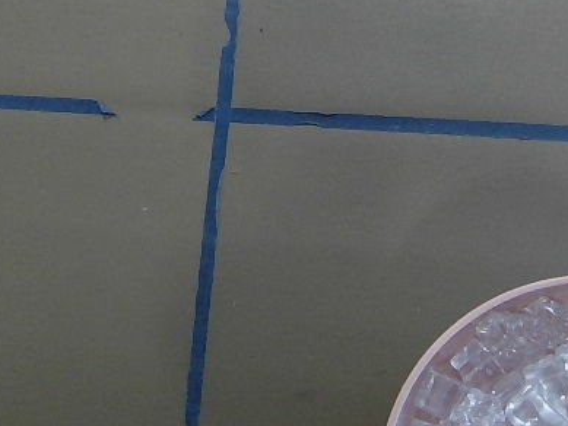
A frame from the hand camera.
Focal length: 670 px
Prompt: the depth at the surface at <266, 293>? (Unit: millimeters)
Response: 432 millimeters

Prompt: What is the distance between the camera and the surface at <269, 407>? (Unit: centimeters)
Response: 42.9 centimeters

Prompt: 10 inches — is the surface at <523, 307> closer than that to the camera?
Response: no

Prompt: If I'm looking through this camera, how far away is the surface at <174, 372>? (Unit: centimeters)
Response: 44.0 centimeters

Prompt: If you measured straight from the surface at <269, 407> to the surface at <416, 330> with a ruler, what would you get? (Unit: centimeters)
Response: 10.3 centimeters

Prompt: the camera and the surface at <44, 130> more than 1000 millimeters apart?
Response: no

